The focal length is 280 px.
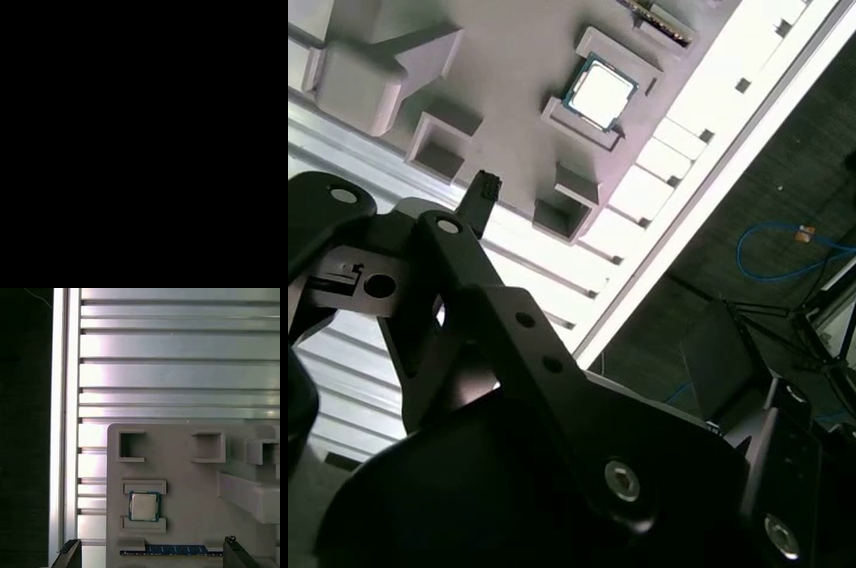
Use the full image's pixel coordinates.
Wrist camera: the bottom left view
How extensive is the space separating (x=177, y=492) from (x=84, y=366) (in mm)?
206

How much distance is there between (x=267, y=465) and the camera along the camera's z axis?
1.180ft

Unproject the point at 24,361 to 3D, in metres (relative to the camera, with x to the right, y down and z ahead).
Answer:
(-0.517, -0.298, 1.236)

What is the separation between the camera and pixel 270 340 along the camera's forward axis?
0.376m

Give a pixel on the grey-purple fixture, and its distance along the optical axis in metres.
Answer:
(192,496), 0.354 metres

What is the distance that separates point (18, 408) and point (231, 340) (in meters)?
1.077

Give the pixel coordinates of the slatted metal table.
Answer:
[192,349]

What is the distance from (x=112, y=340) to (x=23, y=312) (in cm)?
108.1

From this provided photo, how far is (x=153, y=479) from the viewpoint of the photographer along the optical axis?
1.162ft

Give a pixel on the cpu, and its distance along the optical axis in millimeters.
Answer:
(143, 506), 340 millimeters

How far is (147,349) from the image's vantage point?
37.4 cm

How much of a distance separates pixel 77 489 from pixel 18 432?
3.183 feet

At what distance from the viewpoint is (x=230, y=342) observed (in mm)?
376

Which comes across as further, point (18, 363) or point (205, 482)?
point (18, 363)

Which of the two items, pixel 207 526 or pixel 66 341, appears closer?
pixel 207 526

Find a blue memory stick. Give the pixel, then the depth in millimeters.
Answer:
[171,549], 337 millimeters

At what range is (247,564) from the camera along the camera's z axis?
10.6cm

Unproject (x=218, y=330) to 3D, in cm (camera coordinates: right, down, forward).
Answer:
(10.5, -13.2, 37.7)

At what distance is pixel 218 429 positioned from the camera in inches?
12.73

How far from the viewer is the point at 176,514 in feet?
1.155

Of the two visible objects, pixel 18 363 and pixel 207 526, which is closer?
pixel 207 526
